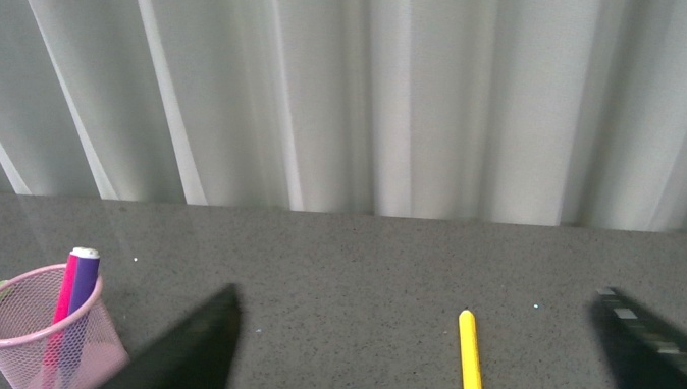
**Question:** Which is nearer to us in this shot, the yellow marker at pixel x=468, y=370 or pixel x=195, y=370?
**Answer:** pixel x=195, y=370

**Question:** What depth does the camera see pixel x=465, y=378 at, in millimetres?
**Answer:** 417 mm

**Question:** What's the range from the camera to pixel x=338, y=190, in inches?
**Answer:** 28.4 in

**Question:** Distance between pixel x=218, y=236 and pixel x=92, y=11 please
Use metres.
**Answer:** 0.352 m

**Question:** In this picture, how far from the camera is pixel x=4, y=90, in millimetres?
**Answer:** 732 mm

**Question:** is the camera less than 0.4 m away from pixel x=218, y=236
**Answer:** no

